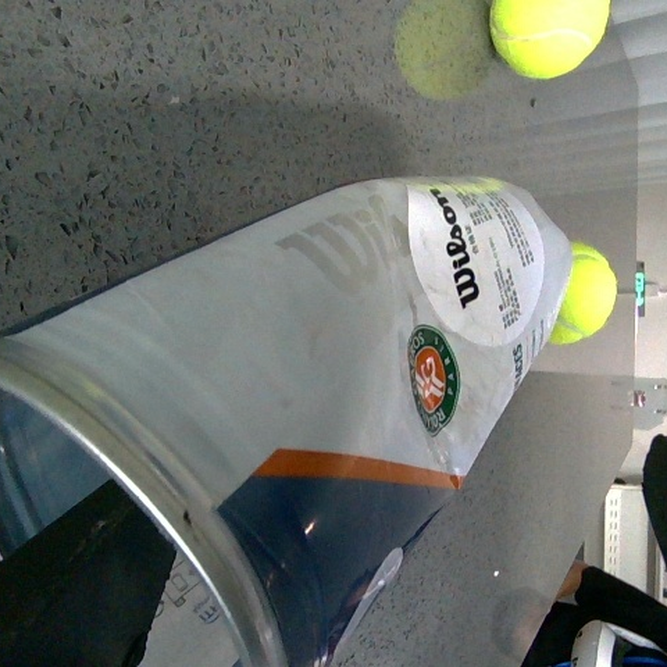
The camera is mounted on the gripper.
### Does the left half of the photo contain less or more of the yellow ball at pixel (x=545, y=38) than the right half?
Less

### After mirroring the image top-to-bottom, is the yellow ball on the left or right side?
Right

